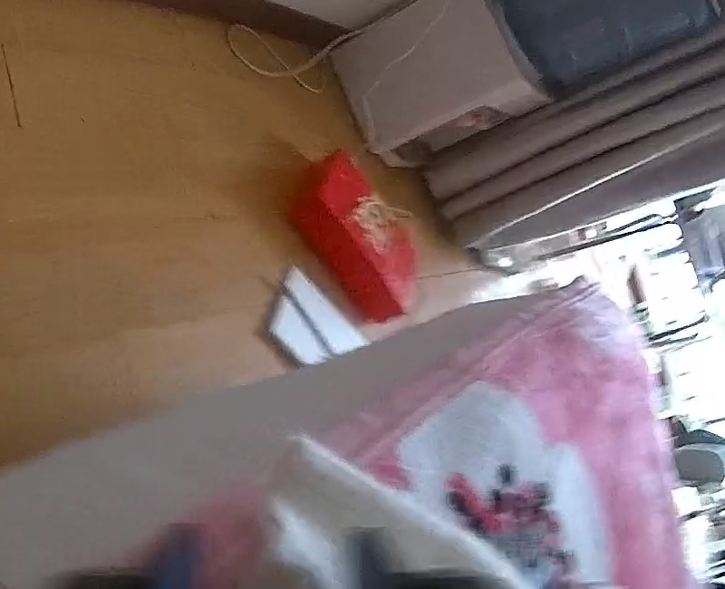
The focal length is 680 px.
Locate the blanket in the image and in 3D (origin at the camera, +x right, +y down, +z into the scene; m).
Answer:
(561,381), at (0.114, 0.047, 0.375)

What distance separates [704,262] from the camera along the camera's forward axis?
5.514 feet

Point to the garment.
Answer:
(315, 580)

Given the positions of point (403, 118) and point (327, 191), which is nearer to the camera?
point (327, 191)

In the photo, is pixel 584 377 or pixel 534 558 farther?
pixel 584 377

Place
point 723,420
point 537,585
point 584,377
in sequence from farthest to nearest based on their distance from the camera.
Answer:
point 723,420 > point 584,377 > point 537,585

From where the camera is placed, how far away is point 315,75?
4.136 feet

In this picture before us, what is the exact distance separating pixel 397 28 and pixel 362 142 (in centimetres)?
24.0

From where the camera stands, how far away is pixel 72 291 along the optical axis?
69.4 cm

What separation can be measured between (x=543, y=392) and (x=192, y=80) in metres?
0.802

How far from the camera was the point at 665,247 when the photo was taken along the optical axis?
282.7 centimetres

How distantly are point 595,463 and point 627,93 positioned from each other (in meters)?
1.058

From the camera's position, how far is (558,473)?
1.031 ft

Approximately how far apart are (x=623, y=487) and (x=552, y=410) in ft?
0.307

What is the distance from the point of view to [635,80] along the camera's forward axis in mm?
1213

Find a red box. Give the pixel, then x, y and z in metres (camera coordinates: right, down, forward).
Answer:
(351, 231), at (-0.017, -0.099, 1.067)

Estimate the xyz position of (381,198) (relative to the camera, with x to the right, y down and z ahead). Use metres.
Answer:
(0.034, -0.169, 1.193)

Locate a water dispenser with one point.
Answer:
(451, 63)

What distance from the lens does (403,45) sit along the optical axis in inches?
48.70

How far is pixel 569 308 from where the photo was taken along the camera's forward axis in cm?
46.4

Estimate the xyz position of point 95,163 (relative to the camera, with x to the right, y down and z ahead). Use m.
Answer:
(-0.319, -0.167, 0.774)
